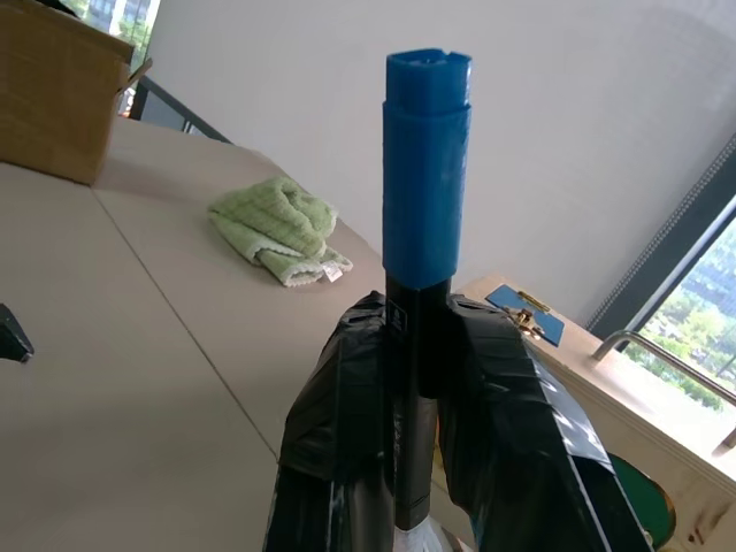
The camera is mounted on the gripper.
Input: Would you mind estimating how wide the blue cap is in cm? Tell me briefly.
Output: Just about 1.3 centimetres.
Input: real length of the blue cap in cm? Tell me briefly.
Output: My estimate is 3.7 centimetres.
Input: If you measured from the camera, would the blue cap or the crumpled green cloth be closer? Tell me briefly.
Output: The blue cap is nearer.
